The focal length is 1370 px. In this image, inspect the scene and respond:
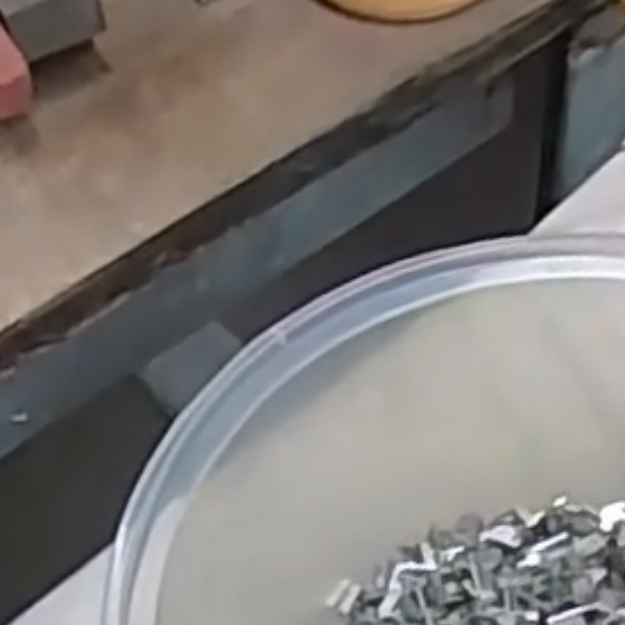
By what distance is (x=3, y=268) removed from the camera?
0.316 m

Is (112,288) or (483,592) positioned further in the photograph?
(112,288)

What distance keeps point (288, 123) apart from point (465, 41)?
0.051 m

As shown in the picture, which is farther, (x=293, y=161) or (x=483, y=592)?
(x=293, y=161)

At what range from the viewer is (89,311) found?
1.025 feet

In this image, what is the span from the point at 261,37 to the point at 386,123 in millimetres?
40

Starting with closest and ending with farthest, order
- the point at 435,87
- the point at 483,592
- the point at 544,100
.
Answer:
the point at 483,592 → the point at 435,87 → the point at 544,100

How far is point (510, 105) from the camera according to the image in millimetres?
413

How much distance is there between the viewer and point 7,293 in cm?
30.8

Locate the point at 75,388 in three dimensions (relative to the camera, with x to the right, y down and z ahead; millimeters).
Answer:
(-63, 20, 361)

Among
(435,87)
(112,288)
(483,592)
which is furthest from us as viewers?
(435,87)

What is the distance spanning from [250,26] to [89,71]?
4.3 centimetres

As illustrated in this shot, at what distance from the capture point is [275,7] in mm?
359

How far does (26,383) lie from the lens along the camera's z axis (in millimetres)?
343

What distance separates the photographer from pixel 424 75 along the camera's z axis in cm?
34.3

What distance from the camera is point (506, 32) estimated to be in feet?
1.152

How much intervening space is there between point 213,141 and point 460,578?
12.9cm

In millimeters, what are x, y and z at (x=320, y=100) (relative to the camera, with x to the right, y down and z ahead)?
(2, -52, 339)

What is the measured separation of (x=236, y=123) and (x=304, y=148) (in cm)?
1.8

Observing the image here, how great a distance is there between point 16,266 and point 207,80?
7.1 cm

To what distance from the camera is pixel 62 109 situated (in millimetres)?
346

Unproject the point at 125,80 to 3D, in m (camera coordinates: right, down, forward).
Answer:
(-0.048, -0.059, 0.350)
